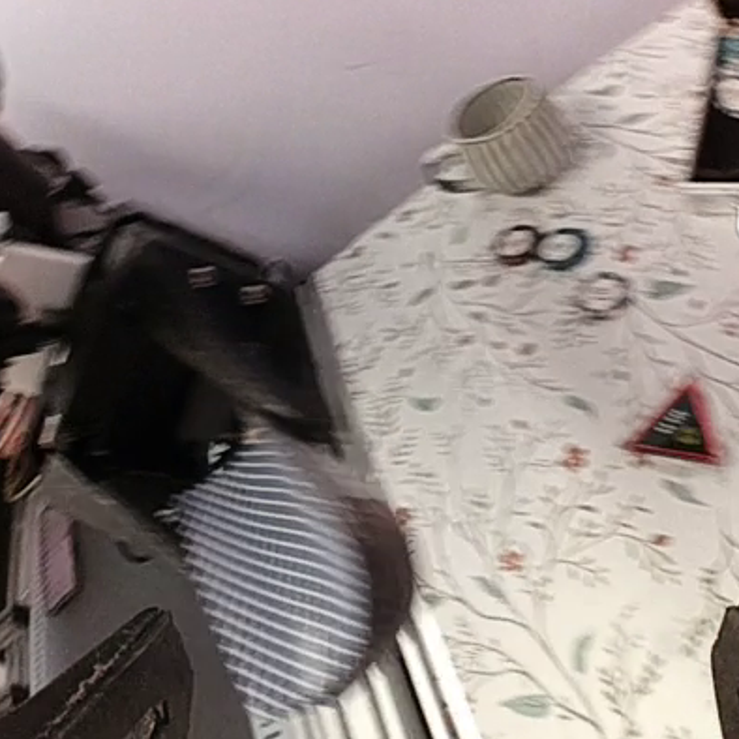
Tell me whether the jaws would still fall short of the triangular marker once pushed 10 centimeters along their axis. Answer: yes
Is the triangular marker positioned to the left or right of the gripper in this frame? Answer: right
